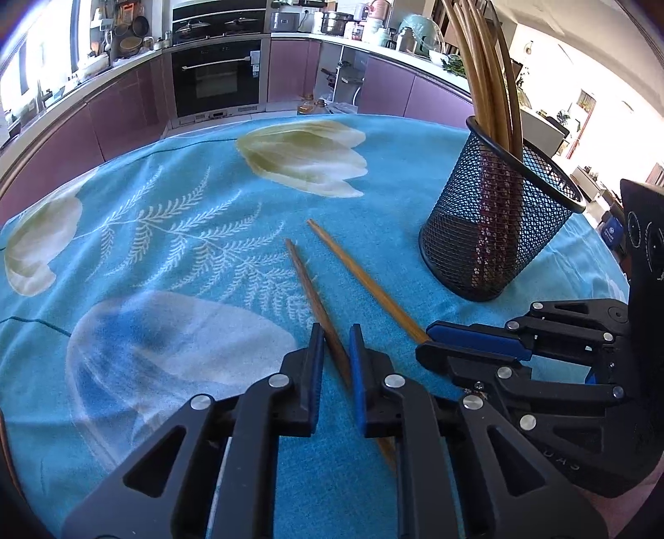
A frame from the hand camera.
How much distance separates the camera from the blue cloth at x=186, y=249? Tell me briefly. I'd say 14 centimeters.
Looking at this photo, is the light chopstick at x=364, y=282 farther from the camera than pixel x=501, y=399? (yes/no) yes
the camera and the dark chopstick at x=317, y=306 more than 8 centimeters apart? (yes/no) yes
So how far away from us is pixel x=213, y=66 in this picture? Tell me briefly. 140 centimeters, roughly.
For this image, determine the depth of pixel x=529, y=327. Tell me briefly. Around 10 centimeters.
